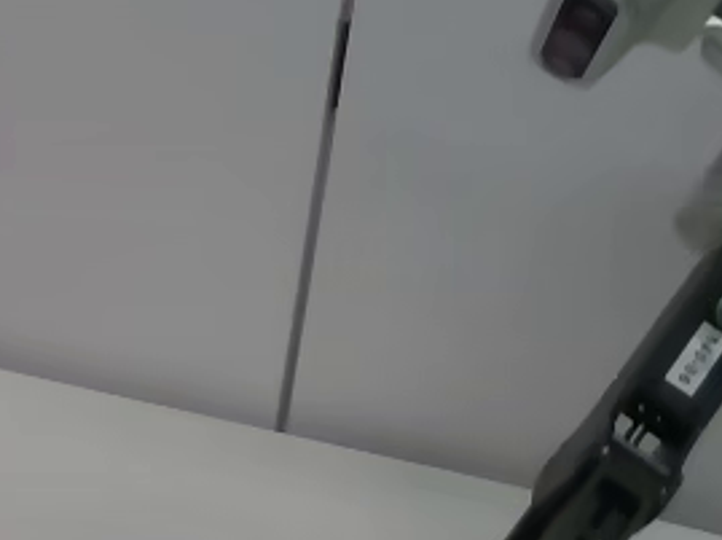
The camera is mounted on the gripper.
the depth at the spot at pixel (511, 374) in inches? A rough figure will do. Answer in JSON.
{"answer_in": 31}
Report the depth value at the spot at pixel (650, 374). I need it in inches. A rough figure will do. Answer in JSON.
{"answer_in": 19}
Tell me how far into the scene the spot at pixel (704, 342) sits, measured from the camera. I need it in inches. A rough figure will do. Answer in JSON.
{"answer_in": 19}
